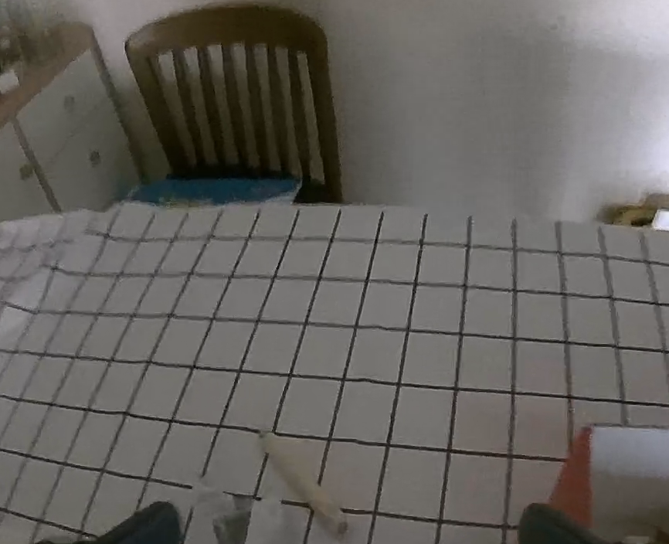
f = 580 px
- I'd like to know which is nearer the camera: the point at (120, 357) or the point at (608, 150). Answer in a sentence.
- Of the two, the point at (120, 357) and the point at (608, 150), the one nearest the camera is the point at (120, 357).
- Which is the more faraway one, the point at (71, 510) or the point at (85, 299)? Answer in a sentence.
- Between the point at (71, 510) and the point at (85, 299), the one lying at greater depth is the point at (85, 299).
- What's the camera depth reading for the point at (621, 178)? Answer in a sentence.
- The depth at the point at (621, 178) is 111.2 centimeters.
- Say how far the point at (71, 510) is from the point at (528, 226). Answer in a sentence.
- The segment joining the point at (71, 510) and the point at (528, 226) has a length of 41.5 centimeters.
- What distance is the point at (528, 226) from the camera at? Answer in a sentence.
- The point at (528, 226) appears at a camera distance of 46.7 centimeters.
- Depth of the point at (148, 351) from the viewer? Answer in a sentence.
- The point at (148, 351) lies at roughly 42.6 centimeters from the camera.
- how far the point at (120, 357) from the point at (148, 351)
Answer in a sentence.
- The estimated distance from the point at (148, 351) to the point at (120, 357) is 2.4 centimeters.
